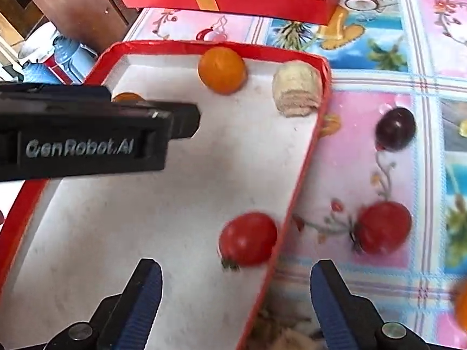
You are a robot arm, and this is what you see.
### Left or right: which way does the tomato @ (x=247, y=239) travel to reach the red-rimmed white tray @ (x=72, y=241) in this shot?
Left.

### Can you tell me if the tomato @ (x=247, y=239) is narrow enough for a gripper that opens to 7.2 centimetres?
Yep.

